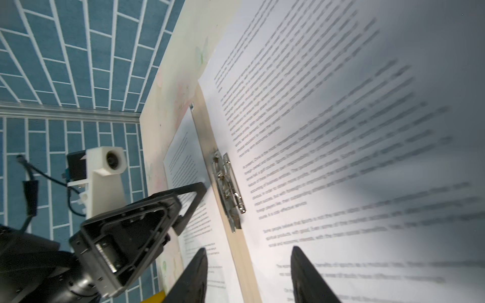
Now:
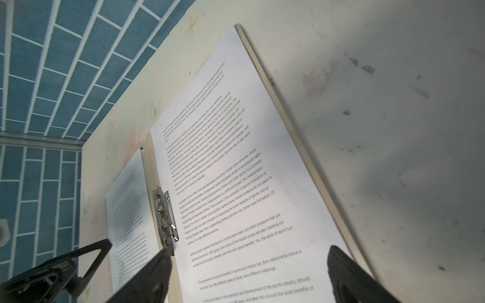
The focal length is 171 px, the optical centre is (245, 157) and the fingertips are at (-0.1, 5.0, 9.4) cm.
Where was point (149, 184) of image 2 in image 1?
[204, 147]
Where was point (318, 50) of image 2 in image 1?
out of view
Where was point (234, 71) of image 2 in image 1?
out of view
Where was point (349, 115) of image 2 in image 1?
out of view
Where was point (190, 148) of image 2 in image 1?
[254, 91]
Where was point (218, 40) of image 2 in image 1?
out of view
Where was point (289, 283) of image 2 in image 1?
out of view
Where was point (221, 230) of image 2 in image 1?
[312, 204]
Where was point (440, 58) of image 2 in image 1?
out of view
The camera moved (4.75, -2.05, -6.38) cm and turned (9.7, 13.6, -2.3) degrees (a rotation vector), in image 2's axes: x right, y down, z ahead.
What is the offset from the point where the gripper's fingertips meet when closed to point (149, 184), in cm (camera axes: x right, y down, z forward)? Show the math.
Match in image 1: (204, 147)
Lens distortion: small, but non-square pixels can throw off triangulation
Depth by eye ~ 30.2 cm
Right of the camera ~ -17.1 cm
Down from the camera ~ 4.5 cm
Offset = (right, down, depth) - fingertips = (-17.1, 4.5, 30.2) - (-0.1, 5.0, 9.4) = (-17.0, -0.5, 20.8) cm
If I closed now, would that point be between the fingertips? no
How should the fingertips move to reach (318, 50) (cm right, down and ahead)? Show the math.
Match in image 1: out of view, so can't triangulate
Depth by eye ~ 15.1 cm
Right of the camera ~ 6.4 cm
Down from the camera ~ -8.9 cm
Offset = (right, down, depth) - fingertips = (6.4, -8.9, 15.1) - (-0.1, 5.0, 9.4) = (6.5, -13.9, 5.7) cm
If I closed now, would that point be between the fingertips? no
